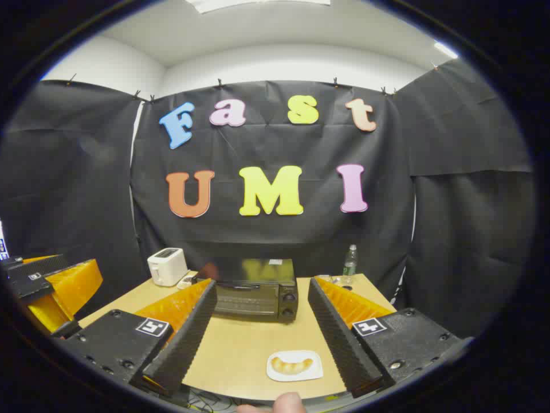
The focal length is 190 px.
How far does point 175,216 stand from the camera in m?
0.99

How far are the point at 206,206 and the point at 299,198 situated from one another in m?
0.54

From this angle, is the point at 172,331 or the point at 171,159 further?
the point at 171,159

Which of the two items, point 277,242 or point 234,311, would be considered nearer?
point 234,311

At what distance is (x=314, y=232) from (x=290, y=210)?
0.643 ft

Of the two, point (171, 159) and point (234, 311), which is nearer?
point (234, 311)

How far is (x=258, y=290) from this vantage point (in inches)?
20.52

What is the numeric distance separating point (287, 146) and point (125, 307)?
4.185 feet

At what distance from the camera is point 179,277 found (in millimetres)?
774

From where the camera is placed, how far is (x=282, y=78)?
1066 millimetres

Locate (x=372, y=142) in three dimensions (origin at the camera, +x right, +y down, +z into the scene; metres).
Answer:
(0.652, -0.477, 1.024)

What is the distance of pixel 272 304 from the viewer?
0.53 metres

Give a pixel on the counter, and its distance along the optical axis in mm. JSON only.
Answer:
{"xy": [248, 349], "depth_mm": 376}

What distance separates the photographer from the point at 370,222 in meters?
1.01

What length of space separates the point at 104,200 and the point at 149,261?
55.0cm

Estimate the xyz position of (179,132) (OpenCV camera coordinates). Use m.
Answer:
(-0.597, -0.545, 0.970)

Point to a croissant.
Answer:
(290, 367)

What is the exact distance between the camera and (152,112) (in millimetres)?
887

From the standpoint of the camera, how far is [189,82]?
3.323ft
